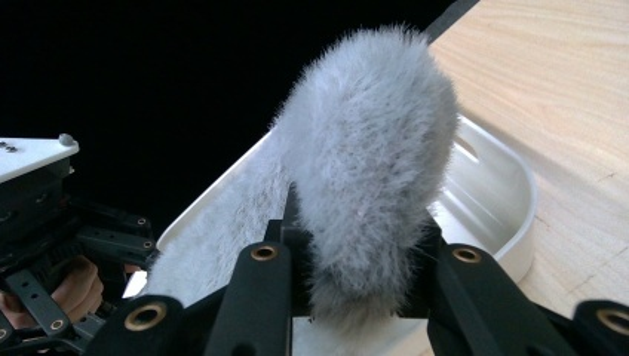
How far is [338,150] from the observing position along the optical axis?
3.09 inches

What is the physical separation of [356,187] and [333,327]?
0.115 feet

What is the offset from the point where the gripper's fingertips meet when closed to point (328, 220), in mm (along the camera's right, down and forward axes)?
(-5, 3, -36)

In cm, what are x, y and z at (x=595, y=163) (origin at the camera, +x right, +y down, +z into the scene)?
(20.0, -1.0, 22.7)

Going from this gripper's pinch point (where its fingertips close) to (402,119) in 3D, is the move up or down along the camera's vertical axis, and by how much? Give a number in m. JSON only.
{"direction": "up", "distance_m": 0.020}

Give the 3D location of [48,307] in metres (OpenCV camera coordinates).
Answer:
(-0.144, 0.070, 0.174)

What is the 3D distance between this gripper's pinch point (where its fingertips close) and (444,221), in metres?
0.185

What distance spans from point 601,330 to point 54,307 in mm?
229

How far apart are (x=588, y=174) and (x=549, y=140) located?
3.8 centimetres

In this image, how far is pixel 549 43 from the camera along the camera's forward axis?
0.295 meters

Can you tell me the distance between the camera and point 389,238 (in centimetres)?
7.3

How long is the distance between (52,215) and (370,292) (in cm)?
22.6

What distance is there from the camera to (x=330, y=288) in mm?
76

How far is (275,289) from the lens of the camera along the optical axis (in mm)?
62

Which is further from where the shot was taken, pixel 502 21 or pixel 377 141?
pixel 502 21

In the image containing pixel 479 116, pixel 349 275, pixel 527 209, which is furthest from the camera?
pixel 479 116

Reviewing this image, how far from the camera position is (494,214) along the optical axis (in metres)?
0.242

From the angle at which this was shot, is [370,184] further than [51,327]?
No

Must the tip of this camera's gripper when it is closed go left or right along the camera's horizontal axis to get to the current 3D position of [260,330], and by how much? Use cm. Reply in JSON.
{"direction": "left", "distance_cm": 1.7}

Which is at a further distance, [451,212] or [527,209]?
[451,212]

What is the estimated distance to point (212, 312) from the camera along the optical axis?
67 mm

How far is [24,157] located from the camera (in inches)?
7.49

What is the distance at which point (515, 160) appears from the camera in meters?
0.162

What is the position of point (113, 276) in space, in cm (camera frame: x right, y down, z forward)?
(-16.2, 8.0, 25.9)

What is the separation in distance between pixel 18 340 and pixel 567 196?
0.346m

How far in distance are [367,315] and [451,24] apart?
0.440 m

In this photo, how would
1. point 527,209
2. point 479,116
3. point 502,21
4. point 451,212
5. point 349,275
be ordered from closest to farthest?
point 349,275
point 527,209
point 451,212
point 479,116
point 502,21
